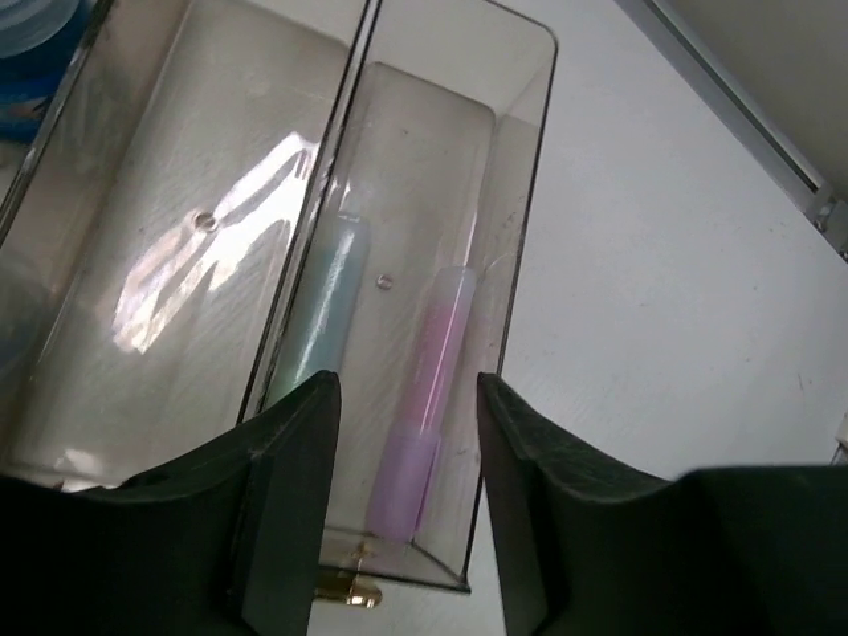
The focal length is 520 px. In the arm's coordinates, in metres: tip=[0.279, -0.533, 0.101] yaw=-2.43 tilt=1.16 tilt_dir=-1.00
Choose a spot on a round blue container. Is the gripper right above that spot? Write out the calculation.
Round blue container: at (40, 29)
Where the gripper would land: (355, 406)
Error right in the image ≈ -0.112 m
Error up in the image ≈ 0.106 m
Image right, in the arm's axes = (cos(yaw), sin(yaw)) = (cos(-2.43), sin(-2.43)) = (-0.757, -0.653)
Image up, in the arm's axes = (-sin(yaw), cos(yaw)) = (0.653, -0.757)
Move = error right · image right + error up · image up = -0.112 · (-0.757, -0.653) + 0.106 · (0.653, -0.757) = (0.154, -0.007) m
Goal = tip + move = (0.279, -0.533) + (0.154, -0.007) = (0.433, -0.540) m
Distance to move = √(0.154² + (-0.007)²) = 0.154 m
Lined up (within 0.02 m)? 0.154 ≥ 0.02, so no
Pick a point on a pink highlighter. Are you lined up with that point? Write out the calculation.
Pink highlighter: at (399, 496)
Where the gripper would land: (355, 406)
Error right in the image ≈ 0.017 m
Error up in the image ≈ -0.037 m
Image right, in the arm's axes = (cos(yaw), sin(yaw)) = (cos(-2.43), sin(-2.43)) = (-0.757, -0.653)
Image up, in the arm's axes = (-sin(yaw), cos(yaw)) = (0.653, -0.757)
Move = error right · image right + error up · image up = 0.017 · (-0.757, -0.653) + (-0.037) · (0.653, -0.757) = (-0.037, 0.017) m
Goal = tip + move = (0.279, -0.533) + (-0.037, 0.017) = (0.242, -0.516) m
Distance to move = √((-0.037)² + 0.017²) = 0.041 m
Lined up (within 0.02 m)? 0.041 ≥ 0.02, so no
